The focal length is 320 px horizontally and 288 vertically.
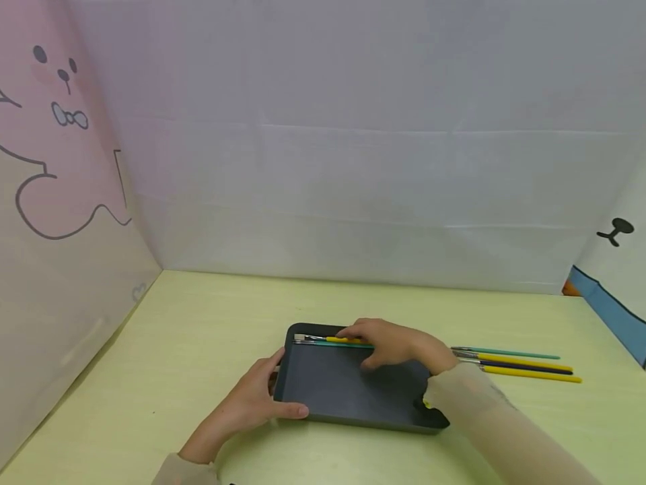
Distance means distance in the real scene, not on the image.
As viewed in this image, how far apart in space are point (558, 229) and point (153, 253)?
0.87 meters

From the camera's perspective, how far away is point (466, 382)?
0.40 meters

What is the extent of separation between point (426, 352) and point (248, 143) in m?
0.48

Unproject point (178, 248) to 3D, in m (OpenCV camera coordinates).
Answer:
(-0.337, 0.016, 0.721)

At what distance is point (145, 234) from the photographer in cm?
72.2

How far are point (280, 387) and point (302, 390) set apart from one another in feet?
0.15

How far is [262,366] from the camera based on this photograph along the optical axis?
1.675ft

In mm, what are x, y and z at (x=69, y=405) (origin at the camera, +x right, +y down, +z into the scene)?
(-429, 306, 509)

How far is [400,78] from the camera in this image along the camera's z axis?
1.743 feet

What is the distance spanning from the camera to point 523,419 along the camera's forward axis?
379 millimetres

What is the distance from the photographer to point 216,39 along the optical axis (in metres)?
0.53

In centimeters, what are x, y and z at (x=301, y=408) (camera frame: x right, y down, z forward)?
(-3.1, 26.8, 46.8)

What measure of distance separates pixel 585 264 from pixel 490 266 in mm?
184

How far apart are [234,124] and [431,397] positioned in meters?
0.57

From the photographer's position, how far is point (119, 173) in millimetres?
673

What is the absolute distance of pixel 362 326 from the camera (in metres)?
0.54

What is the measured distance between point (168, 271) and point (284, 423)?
18.85 inches

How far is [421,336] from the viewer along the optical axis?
0.47 metres
